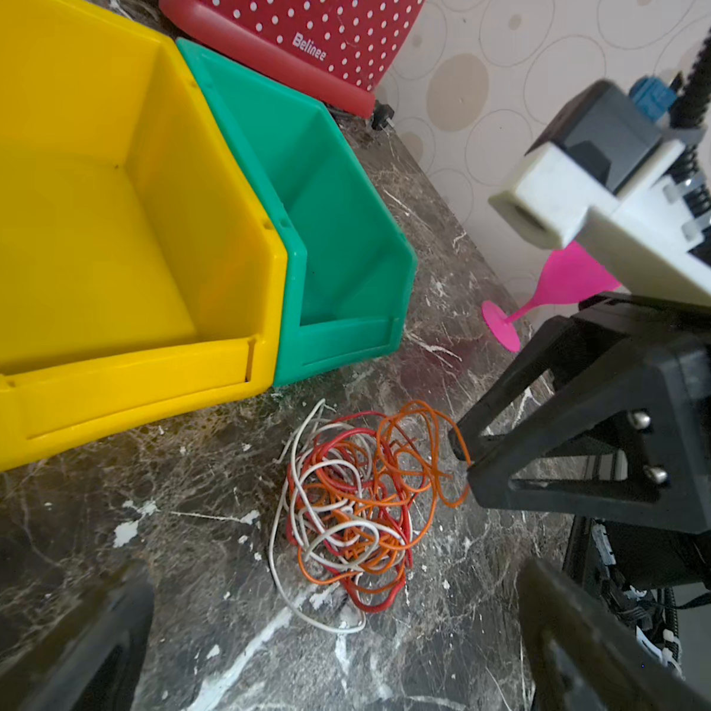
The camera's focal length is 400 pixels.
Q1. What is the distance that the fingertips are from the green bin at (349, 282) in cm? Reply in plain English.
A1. It measures 23.4 centimeters.

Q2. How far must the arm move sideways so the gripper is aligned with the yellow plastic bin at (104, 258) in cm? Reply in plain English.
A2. 12.3 centimeters left, roughly.

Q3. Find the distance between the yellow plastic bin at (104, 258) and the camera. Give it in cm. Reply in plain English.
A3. Somewhere near 21.3 centimeters.

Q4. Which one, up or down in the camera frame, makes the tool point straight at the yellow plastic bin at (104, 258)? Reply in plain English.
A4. Up, in its own frame.

